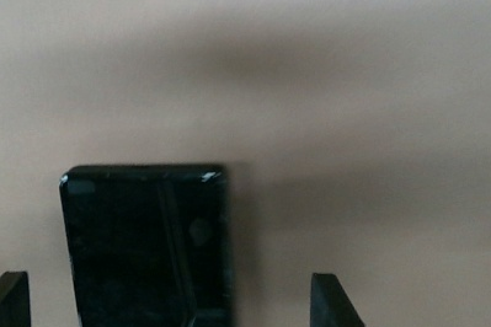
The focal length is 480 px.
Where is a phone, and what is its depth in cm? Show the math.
Location: (145, 226)
Endpoints: (74, 283), (231, 276)
Size in the image = √((231 − 74)² + (283 − 276)²) = 157 px
True size ≈ 7.0 cm
Distance from the camera = focal length × true size / size in the image = 480 × 7.0 / 157 = 21.4 cm
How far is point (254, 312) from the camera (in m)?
0.21
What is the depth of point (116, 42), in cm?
19.4
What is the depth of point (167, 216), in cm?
19.5
